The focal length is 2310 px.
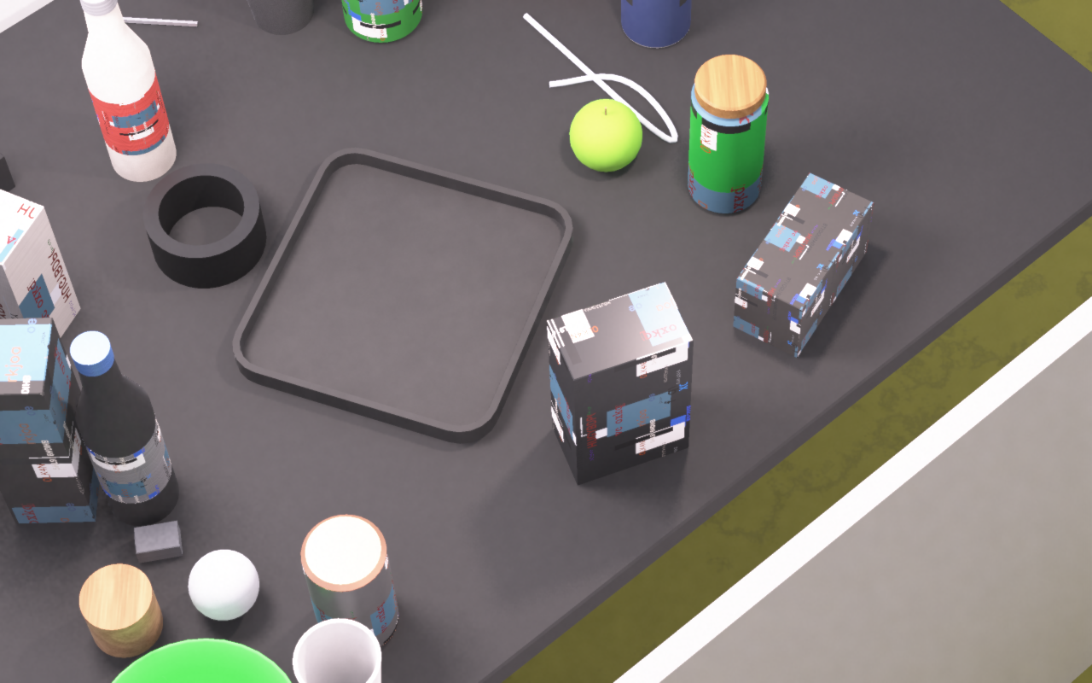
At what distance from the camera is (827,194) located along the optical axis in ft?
6.550

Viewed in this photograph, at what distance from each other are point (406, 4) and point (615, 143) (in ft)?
0.840

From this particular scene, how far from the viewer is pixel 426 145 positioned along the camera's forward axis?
213.2 centimetres

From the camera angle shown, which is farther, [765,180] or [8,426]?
[765,180]

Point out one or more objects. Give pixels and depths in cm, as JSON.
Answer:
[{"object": "cylinder", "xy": [121, 610], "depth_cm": 182.9}, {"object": "ball", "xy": [223, 585], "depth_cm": 183.7}]

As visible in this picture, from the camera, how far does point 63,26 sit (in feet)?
7.289

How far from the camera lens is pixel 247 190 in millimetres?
2051

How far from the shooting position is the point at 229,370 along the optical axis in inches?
79.04

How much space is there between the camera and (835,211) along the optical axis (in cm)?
198.7

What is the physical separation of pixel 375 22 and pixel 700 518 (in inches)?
22.85

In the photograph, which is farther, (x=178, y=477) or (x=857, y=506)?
(x=178, y=477)

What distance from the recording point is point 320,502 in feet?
6.349

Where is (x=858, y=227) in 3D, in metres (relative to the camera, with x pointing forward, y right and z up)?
(1.981, 0.268, 0.097)

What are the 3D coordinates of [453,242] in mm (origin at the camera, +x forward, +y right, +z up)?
(2069, -83, 88)

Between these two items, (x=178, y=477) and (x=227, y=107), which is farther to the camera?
(x=227, y=107)

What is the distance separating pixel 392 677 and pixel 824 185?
1.849ft

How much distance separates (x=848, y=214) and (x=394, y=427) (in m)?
0.429

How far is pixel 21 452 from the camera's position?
1.831m
